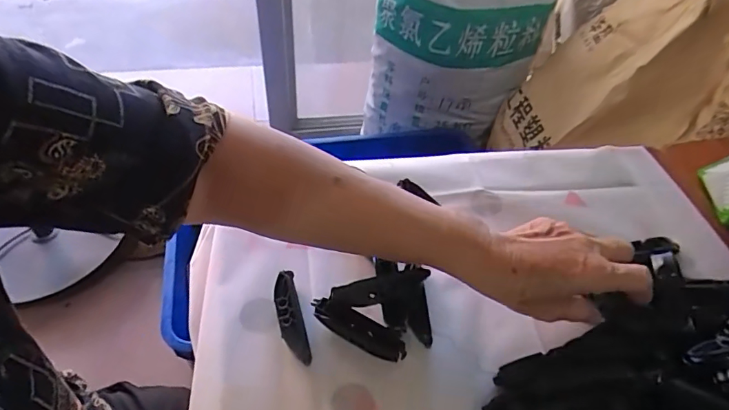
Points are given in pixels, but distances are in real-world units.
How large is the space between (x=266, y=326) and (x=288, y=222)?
0.09 metres

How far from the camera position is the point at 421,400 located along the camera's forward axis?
1.170ft

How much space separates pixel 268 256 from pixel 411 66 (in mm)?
619

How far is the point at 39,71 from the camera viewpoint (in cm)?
23.3

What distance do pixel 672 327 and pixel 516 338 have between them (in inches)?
4.69

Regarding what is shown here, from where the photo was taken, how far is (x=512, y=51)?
0.89m

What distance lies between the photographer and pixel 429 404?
1.166 ft

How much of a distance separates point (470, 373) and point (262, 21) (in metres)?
0.98

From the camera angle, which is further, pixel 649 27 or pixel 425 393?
pixel 649 27

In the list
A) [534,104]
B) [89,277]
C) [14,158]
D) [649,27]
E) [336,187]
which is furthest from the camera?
[89,277]

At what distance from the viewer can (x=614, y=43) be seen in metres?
0.72

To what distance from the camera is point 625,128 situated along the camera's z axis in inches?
27.44

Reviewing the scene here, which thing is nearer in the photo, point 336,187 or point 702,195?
point 336,187

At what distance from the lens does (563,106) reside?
2.657ft

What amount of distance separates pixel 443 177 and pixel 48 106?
35.9 cm

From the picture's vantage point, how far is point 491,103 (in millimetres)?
959

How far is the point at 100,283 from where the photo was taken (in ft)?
3.52

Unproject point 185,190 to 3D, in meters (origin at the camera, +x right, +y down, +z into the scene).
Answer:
(-0.115, -0.009, 0.307)

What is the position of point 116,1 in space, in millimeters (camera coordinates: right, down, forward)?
(-1004, -826, 1929)

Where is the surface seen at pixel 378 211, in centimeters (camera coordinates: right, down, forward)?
(1.0, 0.5, 33.9)

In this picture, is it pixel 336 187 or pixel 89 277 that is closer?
pixel 336 187

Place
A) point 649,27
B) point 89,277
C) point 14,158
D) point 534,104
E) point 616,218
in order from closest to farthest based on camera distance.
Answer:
point 14,158 → point 616,218 → point 649,27 → point 534,104 → point 89,277

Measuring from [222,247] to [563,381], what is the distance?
0.29 meters
